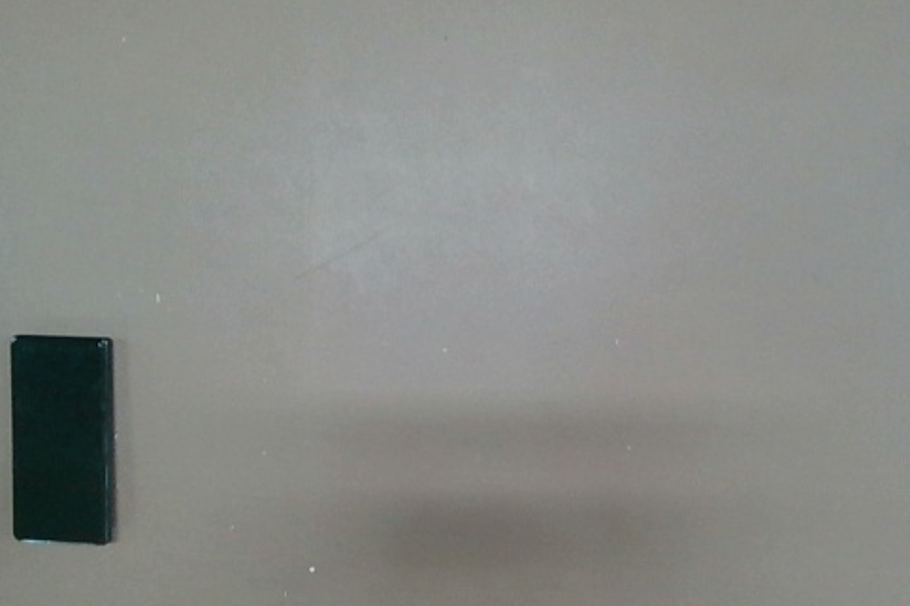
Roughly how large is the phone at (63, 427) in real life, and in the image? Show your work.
Physical span: about 15.5 cm
Endpoints: (63, 337), (63, 541)
Span in pixels = 541 - 337 = 204 px
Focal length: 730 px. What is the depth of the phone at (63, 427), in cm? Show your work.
Distance from the camera = focal length * physical span / span in pixels = 730 * 15.5 / 204 = 55.5 cm
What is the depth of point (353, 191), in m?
0.530
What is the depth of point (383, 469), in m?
0.552
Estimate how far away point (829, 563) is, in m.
0.560
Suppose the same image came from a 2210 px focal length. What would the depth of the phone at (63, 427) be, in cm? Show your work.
Distance from the camera = focal length * physical span / span in pixels = 2210 * 15.5 / 204 = 167.9 cm
